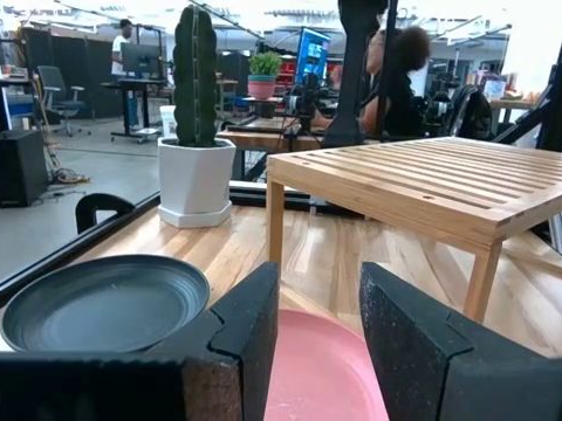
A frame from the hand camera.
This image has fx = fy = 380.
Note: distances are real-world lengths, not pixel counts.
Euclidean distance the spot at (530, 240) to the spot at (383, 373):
721 mm
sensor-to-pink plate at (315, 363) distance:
352 mm
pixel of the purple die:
purple die not found
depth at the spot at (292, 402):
313 mm
